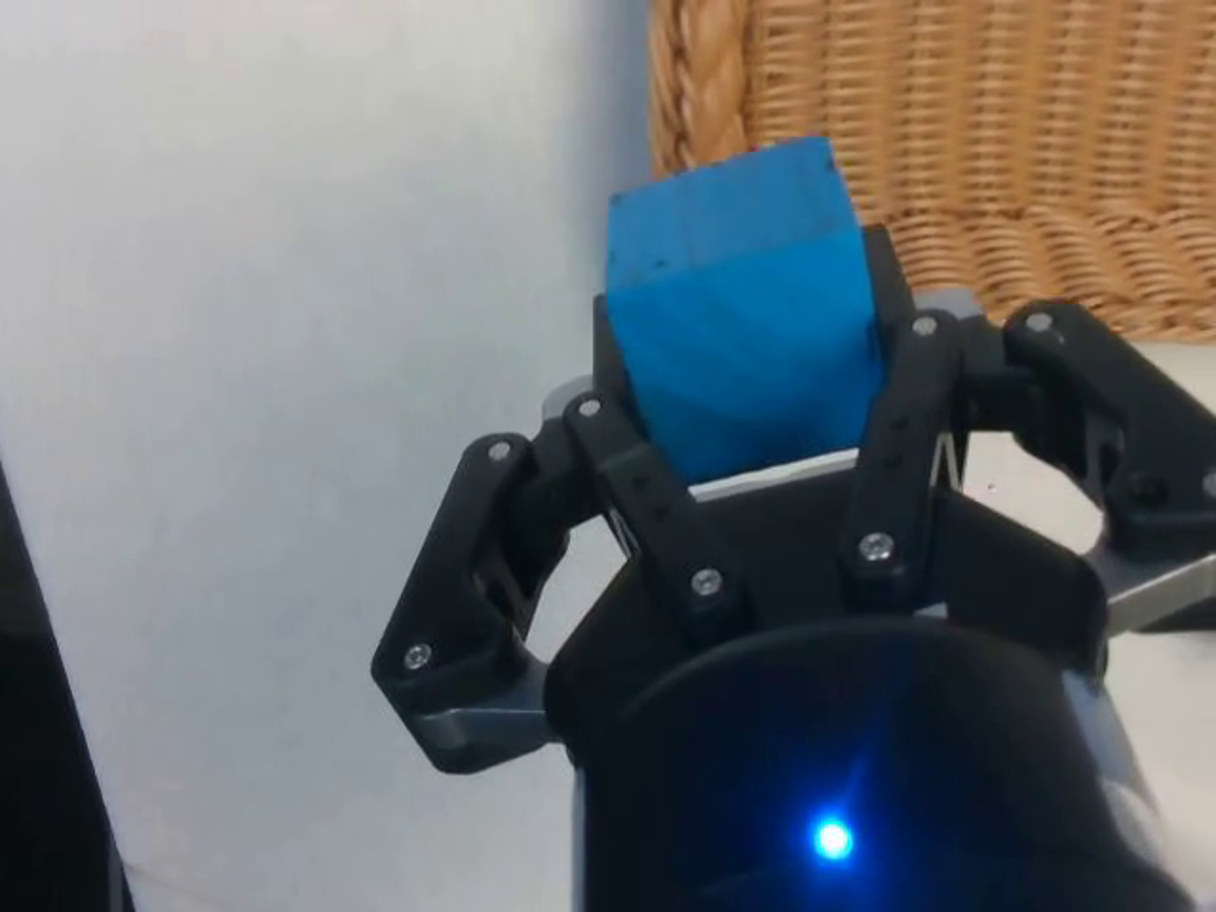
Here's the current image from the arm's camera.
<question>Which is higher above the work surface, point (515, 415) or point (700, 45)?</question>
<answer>Point (700, 45)</answer>
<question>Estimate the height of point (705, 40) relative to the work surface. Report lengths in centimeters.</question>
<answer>5.1 centimetres</answer>
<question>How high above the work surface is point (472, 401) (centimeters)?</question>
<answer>0.0 centimetres</answer>
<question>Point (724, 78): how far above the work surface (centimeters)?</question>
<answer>3.1 centimetres</answer>
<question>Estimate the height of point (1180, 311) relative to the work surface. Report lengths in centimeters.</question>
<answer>4.2 centimetres</answer>
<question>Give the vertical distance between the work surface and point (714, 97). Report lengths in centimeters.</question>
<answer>3.9 centimetres</answer>
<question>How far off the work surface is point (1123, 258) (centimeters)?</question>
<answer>2.2 centimetres</answer>
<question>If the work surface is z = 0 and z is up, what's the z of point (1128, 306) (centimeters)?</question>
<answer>3.9 centimetres</answer>
